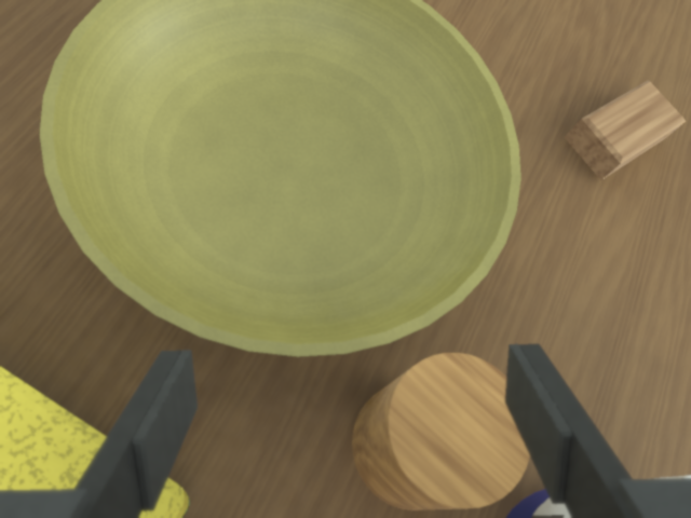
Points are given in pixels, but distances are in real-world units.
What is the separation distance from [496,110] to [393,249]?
5.5 centimetres

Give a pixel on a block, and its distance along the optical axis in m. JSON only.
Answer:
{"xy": [624, 128], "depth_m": 0.215}

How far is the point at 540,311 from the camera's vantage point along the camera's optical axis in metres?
0.20

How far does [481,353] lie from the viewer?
185 mm

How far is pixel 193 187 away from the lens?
0.18 meters

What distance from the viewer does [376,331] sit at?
0.15m

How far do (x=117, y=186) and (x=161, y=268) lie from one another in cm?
2.9

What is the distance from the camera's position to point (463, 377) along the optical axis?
0.14m

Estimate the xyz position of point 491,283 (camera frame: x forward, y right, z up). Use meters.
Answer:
(0.196, 0.048, -0.008)

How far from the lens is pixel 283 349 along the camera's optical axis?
0.14 meters

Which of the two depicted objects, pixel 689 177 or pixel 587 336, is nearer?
pixel 587 336

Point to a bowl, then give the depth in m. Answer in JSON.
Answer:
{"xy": [282, 165], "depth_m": 0.192}

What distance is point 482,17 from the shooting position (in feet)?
0.80

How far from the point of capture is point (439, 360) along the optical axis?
141 millimetres

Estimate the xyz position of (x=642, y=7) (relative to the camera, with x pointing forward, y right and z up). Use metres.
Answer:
(0.266, 0.132, 0.112)

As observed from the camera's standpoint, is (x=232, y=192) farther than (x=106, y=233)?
Yes

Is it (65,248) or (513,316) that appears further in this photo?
(513,316)

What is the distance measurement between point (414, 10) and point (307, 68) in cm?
4.0

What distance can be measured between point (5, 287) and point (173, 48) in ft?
0.29

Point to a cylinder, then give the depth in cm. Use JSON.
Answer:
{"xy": [441, 437], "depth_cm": 13.4}
